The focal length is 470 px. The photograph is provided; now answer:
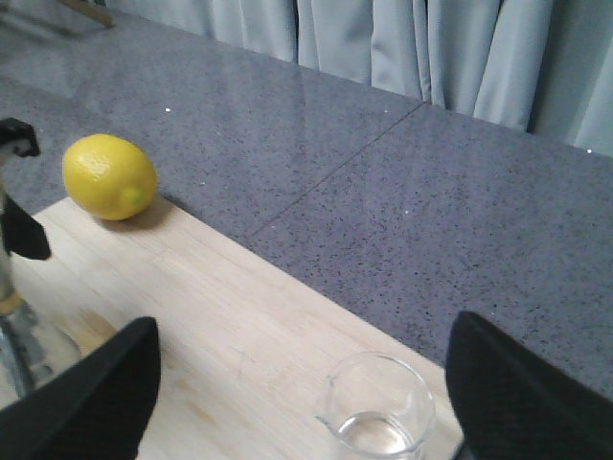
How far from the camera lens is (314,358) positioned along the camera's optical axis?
0.954 feet

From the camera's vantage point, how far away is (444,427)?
25.5 centimetres

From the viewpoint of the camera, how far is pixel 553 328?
0.320 m

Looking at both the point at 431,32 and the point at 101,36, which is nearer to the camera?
the point at 431,32

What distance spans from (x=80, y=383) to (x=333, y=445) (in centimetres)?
19.9

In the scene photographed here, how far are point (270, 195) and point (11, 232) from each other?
0.834ft

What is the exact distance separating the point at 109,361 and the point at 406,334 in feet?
0.847

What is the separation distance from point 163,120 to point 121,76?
6.52 inches

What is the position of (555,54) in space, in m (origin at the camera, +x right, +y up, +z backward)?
(0.242, 0.164, -0.468)

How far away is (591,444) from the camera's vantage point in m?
0.066

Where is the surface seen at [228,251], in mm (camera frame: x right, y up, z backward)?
(-64, -24, -366)

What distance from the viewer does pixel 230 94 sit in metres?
0.617

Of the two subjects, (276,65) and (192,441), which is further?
(276,65)

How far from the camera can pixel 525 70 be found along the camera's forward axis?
0.473 metres

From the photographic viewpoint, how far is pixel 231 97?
61.0 centimetres

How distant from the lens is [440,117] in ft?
1.781

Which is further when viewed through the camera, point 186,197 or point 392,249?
point 186,197
